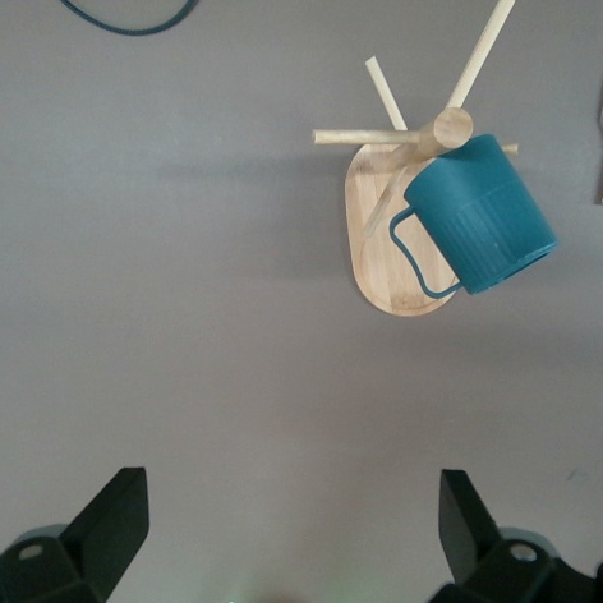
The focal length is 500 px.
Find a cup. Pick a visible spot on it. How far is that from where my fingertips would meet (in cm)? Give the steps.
Where the fingertips would meet: at (293, 499), depth ≈ 16.4 cm
Cup: at (469, 198), depth ≈ 34.8 cm
Forward = object depth − fingertip depth = 34.8 − 16.4 = 18.4 cm
Right of the fingertips ≈ 11.2 cm
Down from the fingertips ≈ -14.2 cm
Total distance = √(forward² + right² + down²) = √(18.4² + 11.2² + (-14.2)²) = 25.8 cm
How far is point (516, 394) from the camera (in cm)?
64.8
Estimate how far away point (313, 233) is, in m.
0.606
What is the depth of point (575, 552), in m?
0.698
